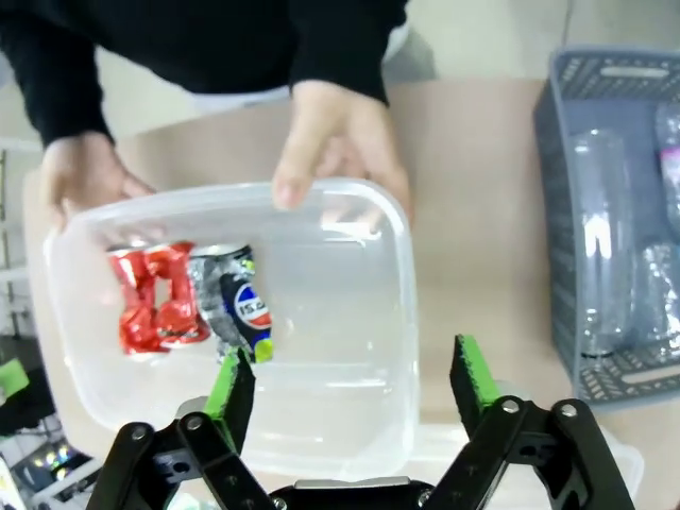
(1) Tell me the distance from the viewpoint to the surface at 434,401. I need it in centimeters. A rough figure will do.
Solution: Around 42 cm
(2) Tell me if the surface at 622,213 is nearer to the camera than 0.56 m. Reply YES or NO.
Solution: YES
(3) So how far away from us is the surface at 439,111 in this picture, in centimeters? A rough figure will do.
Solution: Around 38 cm
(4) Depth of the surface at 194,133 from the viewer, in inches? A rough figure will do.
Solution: Around 18 in
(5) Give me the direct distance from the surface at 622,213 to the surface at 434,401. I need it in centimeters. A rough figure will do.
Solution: Around 30 cm
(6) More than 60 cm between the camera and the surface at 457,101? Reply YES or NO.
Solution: NO
